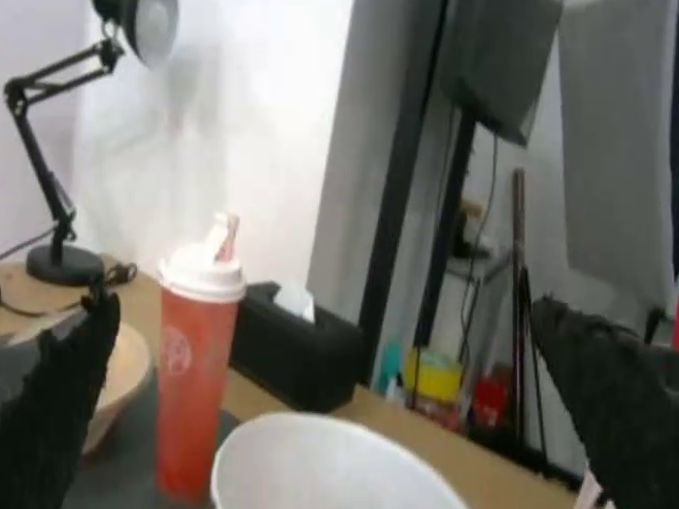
Question: The beige bowl near (129, 366) and the white bowl near (297, 477): which is further from the camera?
Answer: The beige bowl.

Question: Please report the distance between the lens and the tissue box.
Answer: Approximately 73.7 cm.

Question: how wide would u say the cup is
Answer: Approximately 6.7 cm.

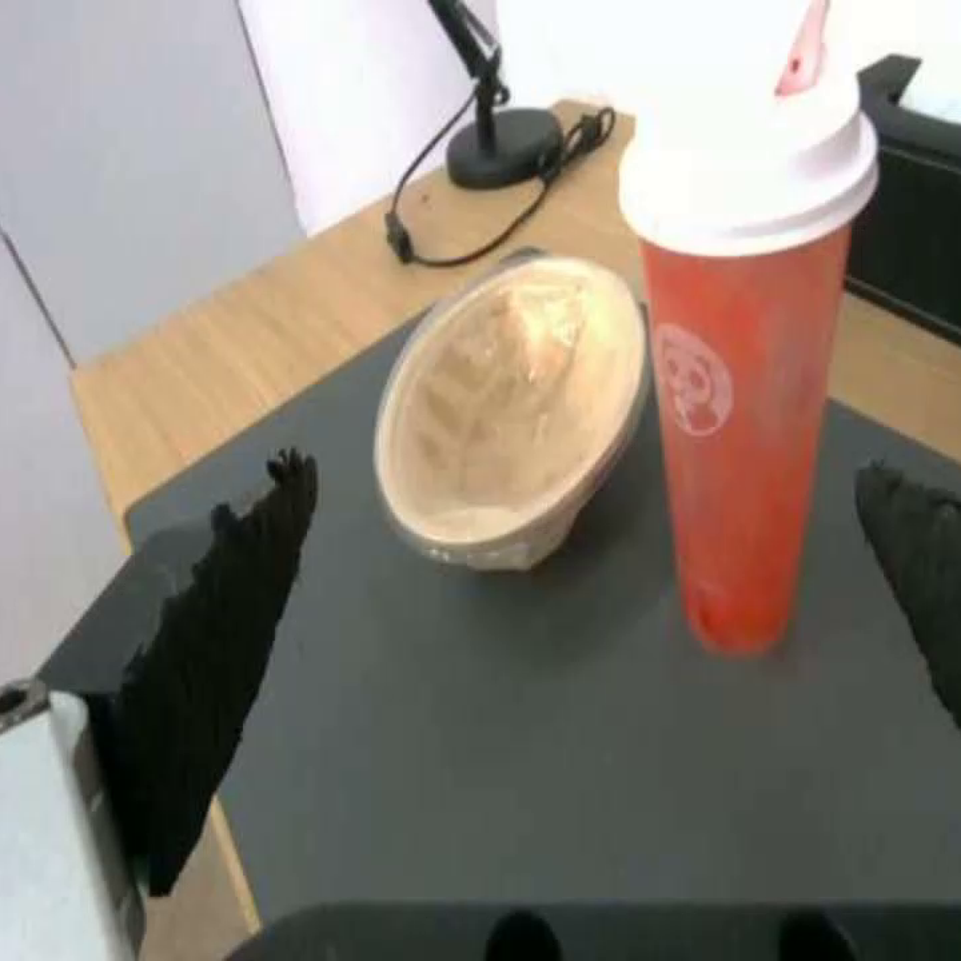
Question: The lid near (720, 182) and the white bowl: which is further from the camera?
Answer: The white bowl.

Question: Please report the distance between the lens and the cup near (742, 215).
Answer: Approximately 20.4 cm.

